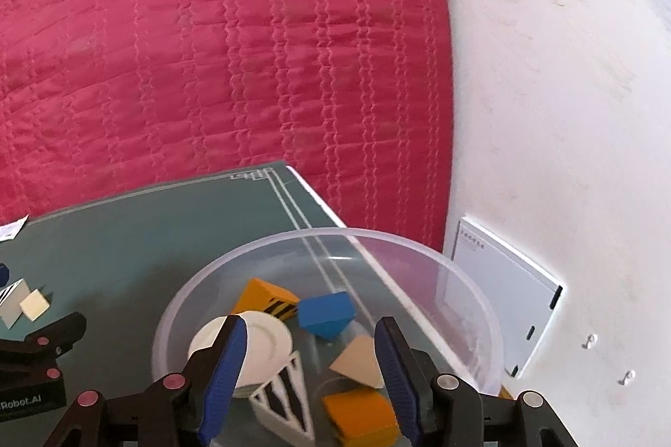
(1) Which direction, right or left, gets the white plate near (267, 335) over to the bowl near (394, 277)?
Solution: right
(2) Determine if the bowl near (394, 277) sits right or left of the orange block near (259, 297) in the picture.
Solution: right
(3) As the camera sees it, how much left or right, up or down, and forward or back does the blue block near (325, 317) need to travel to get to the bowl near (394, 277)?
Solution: right by 66 mm; up by 20 mm; forward by 64 mm
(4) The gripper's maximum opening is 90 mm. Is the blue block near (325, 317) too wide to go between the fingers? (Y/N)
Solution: N
